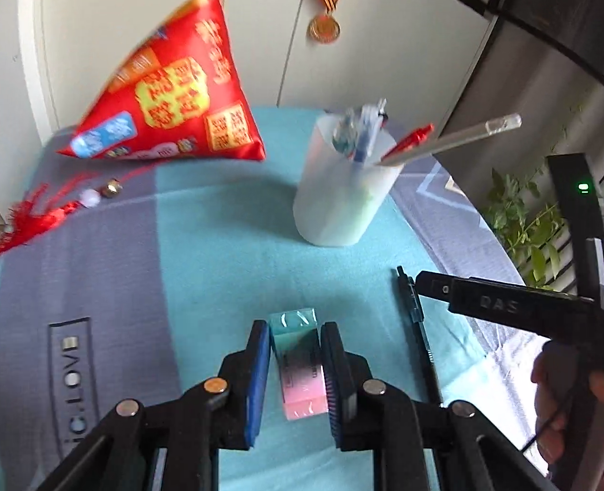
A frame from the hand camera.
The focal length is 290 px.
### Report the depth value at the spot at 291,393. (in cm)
11.7 centimetres

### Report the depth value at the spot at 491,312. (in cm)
13.5 centimetres

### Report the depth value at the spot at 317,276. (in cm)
24.0 centimetres

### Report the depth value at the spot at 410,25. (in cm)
50.6 centimetres

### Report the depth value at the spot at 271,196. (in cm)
28.7 centimetres

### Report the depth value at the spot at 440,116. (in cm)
77.0 centimetres

